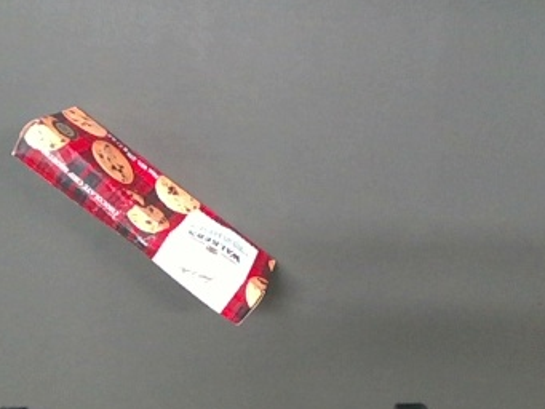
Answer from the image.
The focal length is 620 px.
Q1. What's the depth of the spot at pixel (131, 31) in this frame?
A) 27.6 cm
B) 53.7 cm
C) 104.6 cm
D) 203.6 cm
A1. B

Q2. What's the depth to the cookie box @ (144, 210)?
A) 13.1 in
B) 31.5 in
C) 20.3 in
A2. C

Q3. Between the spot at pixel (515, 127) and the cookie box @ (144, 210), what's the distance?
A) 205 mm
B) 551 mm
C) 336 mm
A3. C

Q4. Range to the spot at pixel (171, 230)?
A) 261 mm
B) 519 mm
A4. B

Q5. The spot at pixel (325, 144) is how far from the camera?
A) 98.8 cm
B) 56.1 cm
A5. B

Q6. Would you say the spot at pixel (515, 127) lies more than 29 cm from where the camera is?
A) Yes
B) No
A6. A

